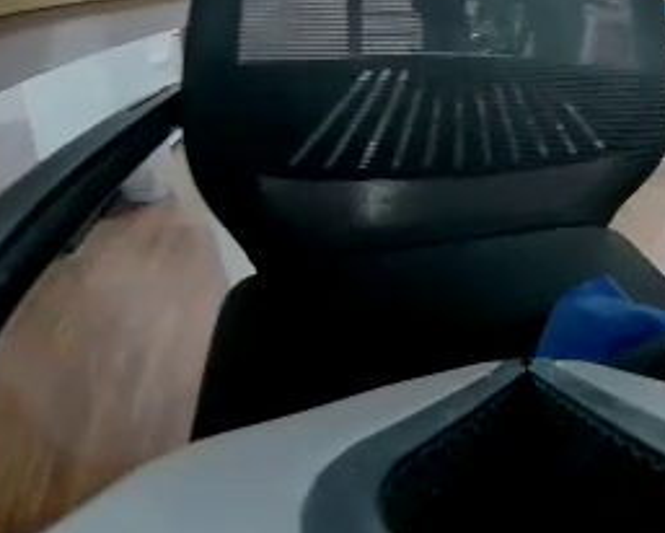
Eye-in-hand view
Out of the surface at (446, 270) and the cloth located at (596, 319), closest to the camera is the cloth located at (596, 319).
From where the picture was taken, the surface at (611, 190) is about 0.371 meters away.
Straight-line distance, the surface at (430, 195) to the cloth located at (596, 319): 0.227 meters.
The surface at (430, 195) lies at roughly 0.398 meters from the camera.
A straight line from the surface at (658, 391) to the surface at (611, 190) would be 0.408 meters long.
